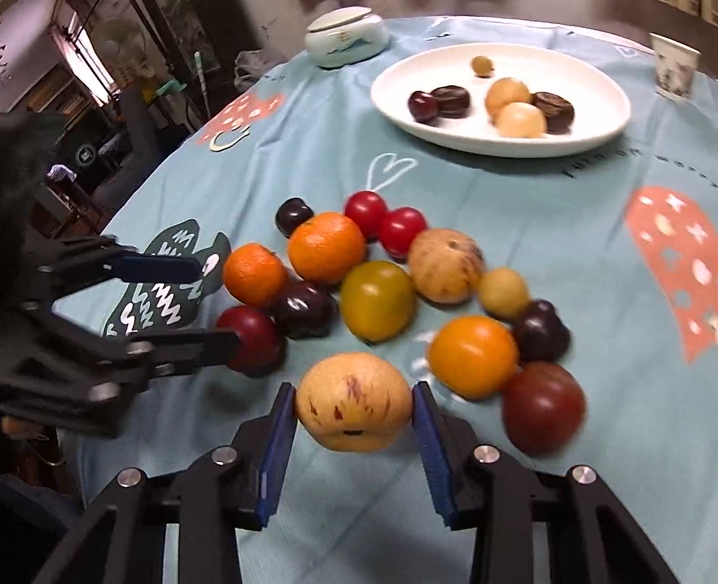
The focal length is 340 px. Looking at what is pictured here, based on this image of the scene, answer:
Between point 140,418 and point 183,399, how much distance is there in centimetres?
4.9

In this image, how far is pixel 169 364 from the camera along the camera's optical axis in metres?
0.113

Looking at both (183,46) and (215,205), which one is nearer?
(215,205)

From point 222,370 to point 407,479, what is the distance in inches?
5.18

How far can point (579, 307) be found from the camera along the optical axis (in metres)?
0.156

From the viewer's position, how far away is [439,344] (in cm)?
14.7

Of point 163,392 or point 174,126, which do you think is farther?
point 174,126

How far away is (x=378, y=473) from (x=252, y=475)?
3.60 inches

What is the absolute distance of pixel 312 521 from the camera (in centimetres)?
13.5

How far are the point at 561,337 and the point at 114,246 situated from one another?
249 mm

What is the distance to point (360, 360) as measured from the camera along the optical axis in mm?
111

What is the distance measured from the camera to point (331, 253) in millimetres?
190

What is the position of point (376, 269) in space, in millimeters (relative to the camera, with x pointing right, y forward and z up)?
(9, 171, 11)

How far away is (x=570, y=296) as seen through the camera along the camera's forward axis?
16.1cm

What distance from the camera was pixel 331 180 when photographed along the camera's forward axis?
10.71 inches

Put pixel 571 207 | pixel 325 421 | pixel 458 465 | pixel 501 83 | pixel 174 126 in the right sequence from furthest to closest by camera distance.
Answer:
pixel 174 126 > pixel 501 83 > pixel 571 207 > pixel 325 421 > pixel 458 465

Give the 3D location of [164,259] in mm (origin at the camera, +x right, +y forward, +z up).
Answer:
(-118, 179, 21)

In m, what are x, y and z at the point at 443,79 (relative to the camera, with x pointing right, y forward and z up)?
(0.097, 0.324, 0.246)

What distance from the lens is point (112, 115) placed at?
8.907 ft

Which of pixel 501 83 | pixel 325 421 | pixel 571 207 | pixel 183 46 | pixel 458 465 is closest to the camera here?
pixel 458 465

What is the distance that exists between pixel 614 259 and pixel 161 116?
11.065 feet

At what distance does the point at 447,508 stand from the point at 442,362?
8.4 cm

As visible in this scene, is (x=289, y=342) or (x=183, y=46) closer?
(x=289, y=342)
